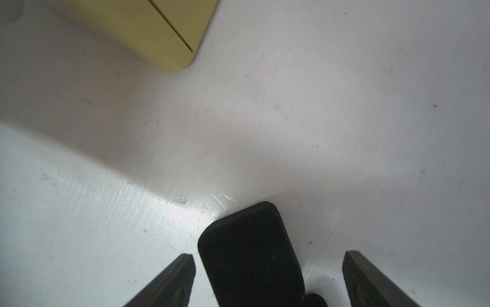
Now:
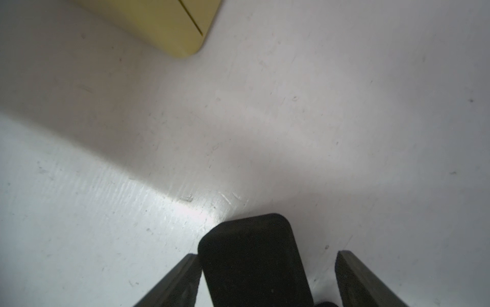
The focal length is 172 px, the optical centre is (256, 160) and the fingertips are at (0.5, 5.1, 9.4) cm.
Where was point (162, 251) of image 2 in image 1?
[158, 250]
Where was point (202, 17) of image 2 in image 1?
[191, 37]
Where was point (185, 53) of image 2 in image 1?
[177, 68]
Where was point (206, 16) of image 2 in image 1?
[195, 36]
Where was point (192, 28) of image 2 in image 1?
[182, 46]
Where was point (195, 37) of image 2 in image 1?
[186, 54]
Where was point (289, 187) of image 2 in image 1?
[274, 187]
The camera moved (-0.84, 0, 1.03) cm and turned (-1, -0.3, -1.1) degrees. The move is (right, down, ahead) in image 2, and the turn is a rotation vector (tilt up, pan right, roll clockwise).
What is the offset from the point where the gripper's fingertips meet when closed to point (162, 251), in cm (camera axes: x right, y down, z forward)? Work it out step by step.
In image 1: (158, 250)
Lens distortion: small
Corrected for the turn = (158, 250) rotated by (1, 0.3, 1.1) degrees = (158, 244)
Disparity in y = 244 - 251 = -7 px, too small to triangulate
Depth by eye ≈ 12.4 cm
Right of the camera ≈ -6.9 cm
Down from the camera ≈ 6.2 cm
From the fingertips = (right, down, depth) - fingertips = (-6.9, 6.2, 12.4) - (0.5, 5.1, 9.4) = (-7.4, 1.1, 3.0) cm
Between the fingers? no
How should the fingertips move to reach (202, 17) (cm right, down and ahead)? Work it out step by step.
In image 1: (191, 37)
Lens distortion: small, but non-square pixels can throw off triangulation
Depth by eye ≈ 9.4 cm
Right of the camera ≈ -3.0 cm
Down from the camera ≈ -7.3 cm
From the fingertips = (right, down, depth) - fingertips = (-3.0, -7.3, 9.4) - (0.5, 5.1, 9.4) = (-3.5, -12.4, 0.0) cm
Between the fingers? no
